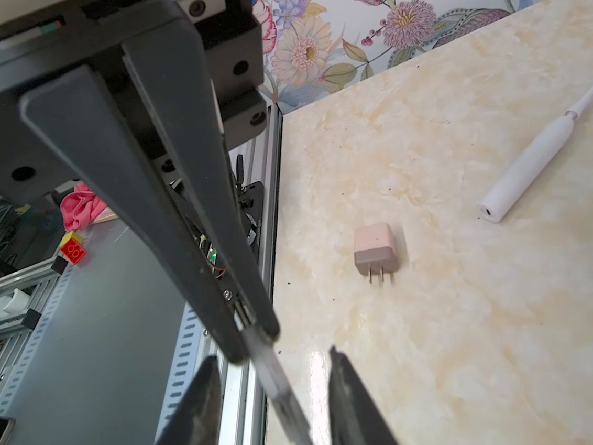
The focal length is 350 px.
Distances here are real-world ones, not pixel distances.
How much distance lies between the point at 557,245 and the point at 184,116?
0.369m

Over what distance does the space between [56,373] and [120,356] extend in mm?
140

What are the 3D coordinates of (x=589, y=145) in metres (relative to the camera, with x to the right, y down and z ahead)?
(0.298, -0.076, 0.374)

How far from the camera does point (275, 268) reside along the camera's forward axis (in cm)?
47.7

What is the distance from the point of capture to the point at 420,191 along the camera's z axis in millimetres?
439

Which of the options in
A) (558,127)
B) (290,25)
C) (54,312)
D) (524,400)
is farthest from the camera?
(54,312)

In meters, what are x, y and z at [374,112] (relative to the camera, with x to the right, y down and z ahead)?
(0.124, -0.168, 0.562)

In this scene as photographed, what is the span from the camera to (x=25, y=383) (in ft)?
1.923

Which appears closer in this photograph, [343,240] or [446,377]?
[446,377]

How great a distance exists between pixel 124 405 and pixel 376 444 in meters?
0.495

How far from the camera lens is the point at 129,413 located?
1.499 ft

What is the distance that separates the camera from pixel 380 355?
0.358 m

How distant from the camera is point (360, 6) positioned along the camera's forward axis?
58.0cm

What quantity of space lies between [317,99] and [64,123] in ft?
2.220

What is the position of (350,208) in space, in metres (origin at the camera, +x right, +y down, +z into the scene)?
(0.070, -0.021, 0.475)

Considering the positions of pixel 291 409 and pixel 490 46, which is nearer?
pixel 291 409

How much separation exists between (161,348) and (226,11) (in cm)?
47.2

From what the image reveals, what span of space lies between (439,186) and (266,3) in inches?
16.16

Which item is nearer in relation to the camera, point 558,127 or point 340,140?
point 558,127

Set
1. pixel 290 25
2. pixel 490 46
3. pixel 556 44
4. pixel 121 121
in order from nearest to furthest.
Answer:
pixel 121 121
pixel 556 44
pixel 490 46
pixel 290 25

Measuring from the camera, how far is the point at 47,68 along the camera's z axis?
3.05 inches

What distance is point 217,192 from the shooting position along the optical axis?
85 mm

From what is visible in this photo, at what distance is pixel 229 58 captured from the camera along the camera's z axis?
4.39 inches
